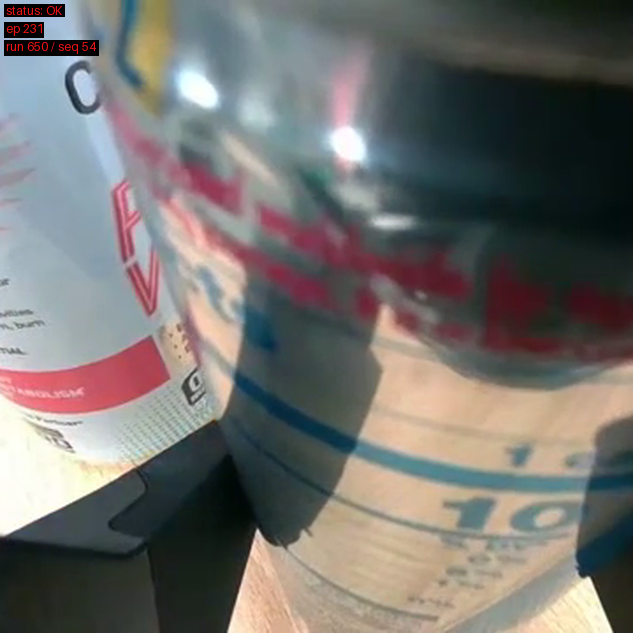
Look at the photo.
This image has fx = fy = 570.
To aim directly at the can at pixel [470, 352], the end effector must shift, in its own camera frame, up.
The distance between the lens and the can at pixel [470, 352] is fifty-one millimetres.
